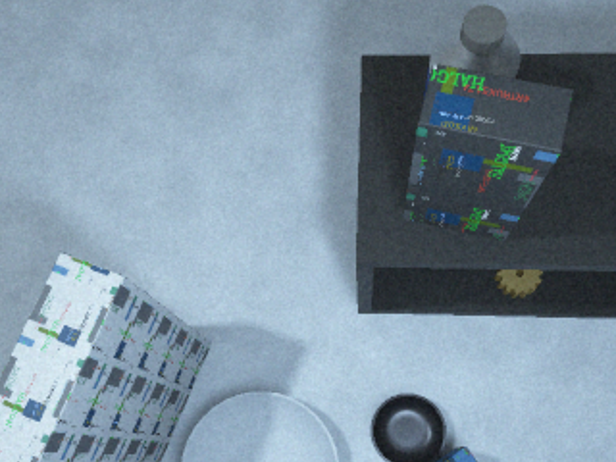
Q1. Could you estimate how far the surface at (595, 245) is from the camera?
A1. 21.9 inches.

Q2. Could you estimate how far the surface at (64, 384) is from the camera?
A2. 18.3 inches.

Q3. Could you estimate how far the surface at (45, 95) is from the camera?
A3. 34.9 inches.

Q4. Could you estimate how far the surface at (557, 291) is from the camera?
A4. 28.9 inches.

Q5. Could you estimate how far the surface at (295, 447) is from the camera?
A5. 28.0 inches.

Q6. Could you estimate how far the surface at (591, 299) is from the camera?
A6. 28.7 inches.

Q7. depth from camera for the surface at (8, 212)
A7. 32.9 inches.

